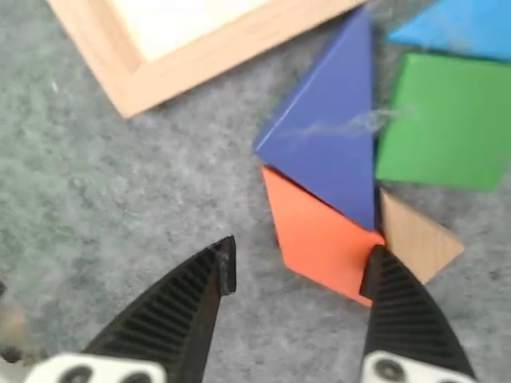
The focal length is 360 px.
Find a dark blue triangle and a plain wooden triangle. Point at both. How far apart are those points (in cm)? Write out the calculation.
Dark blue triangle: at (327, 152), depth ≈ 10.3 cm
Plain wooden triangle: at (417, 240), depth ≈ 11.4 cm
Offset in the image plane ≈ 4.0 cm
Depth offset = 11.4 − 10.3 = 1.1 cm
Straight-line distance = √(offset in the image plane² + depth offset²) = √(4.0² + 1.1²) = 4.1 cm
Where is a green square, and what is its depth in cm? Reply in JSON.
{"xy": [443, 120], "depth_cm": 9.7}
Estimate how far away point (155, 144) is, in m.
0.113
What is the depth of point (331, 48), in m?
0.092
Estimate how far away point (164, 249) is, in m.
0.131
